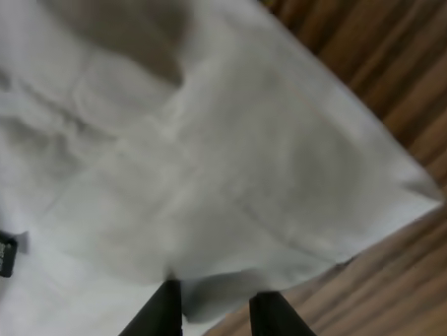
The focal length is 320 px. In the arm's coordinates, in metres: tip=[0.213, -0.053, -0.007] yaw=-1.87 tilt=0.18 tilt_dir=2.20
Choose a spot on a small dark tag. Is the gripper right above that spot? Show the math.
Small dark tag: at (1, 251)
Going straight down, the gripper lands at: (222, 285)
Error right in the picture ≈ -0.070 m
Error up in the picture ≈ 0.004 m
Picture right, in the arm's axes = (cos(yaw), sin(yaw)) = (cos(-1.87), sin(-1.87)) = (-0.295, -0.956)
Picture up, in the arm's axes = (-sin(yaw), cos(yaw)) = (0.956, -0.295)
Move = error right × picture right + error up × picture up = -0.070 × (-0.295, -0.956) + 0.004 × (0.956, -0.295) = (0.024, 0.066) m
New position = tip + move = (0.213, -0.053) + (0.024, 0.066) = (0.237, 0.013) m
Distance to move = √(0.024² + 0.066²) = 0.070 m
Lined up (within 0.02 m)? 0.070 ≥ 0.02, so no
